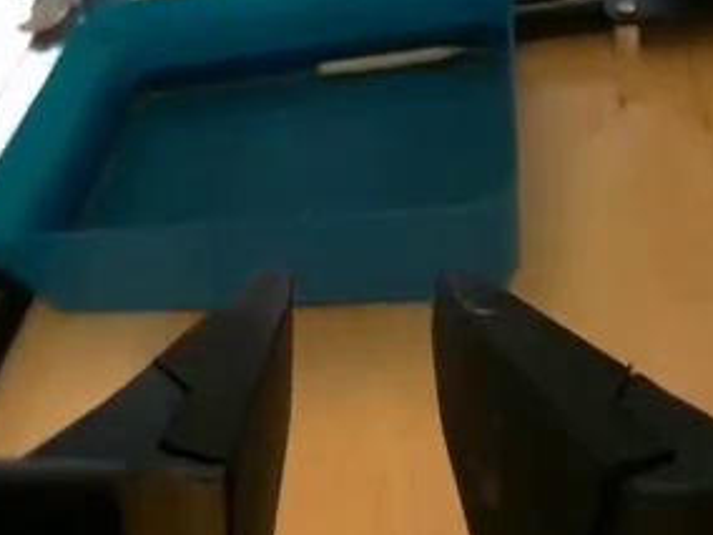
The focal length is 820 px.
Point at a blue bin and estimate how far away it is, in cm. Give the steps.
Pixel: (204, 167)
Endpoints: (12, 137), (514, 117)
Size in pixels = sqrt((514 - 12)^2 + (137 - 117)^2) = 502 px
Actual size ≈ 25.9 cm
Depth = focal length * actual size / size in pixels = 820 * 25.9 / 502 = 42.3 cm
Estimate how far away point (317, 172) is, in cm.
42.6
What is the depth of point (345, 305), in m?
0.363
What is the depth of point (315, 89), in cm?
47.3
